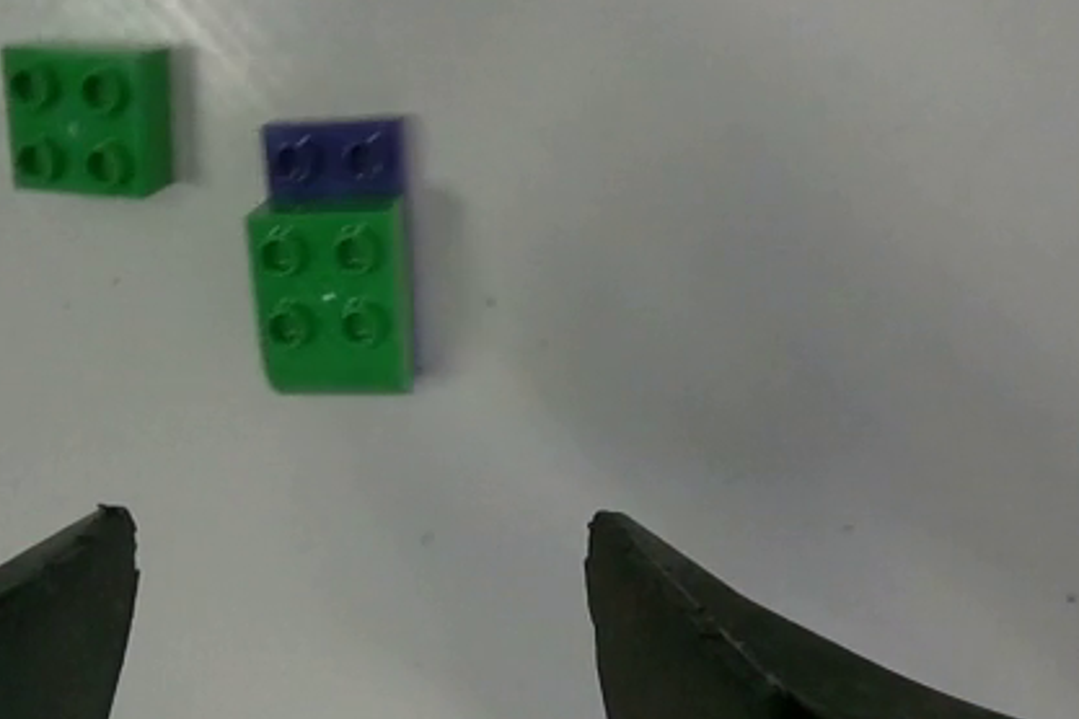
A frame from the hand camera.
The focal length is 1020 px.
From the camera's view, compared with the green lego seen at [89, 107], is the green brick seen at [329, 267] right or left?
right
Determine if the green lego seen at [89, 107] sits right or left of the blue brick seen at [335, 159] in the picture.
left
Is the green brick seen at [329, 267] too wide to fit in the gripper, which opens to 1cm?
yes
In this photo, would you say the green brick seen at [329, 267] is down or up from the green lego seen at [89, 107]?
down
